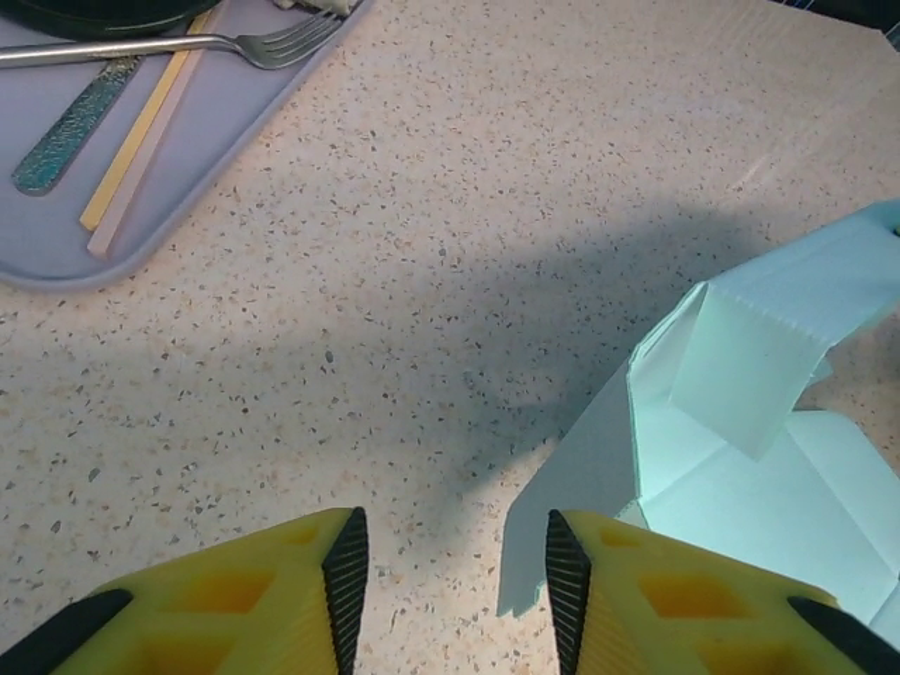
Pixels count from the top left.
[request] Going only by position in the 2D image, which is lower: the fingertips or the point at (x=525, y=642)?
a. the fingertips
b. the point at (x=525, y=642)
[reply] b
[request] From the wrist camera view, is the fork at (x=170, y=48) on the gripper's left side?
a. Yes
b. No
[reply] a
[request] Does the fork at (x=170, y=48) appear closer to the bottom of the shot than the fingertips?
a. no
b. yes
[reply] a
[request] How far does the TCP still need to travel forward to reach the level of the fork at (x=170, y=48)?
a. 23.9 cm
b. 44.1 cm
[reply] a
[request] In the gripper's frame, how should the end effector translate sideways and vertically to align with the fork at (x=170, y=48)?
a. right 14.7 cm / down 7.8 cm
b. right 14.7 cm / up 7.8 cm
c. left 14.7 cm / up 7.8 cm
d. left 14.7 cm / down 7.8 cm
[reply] c
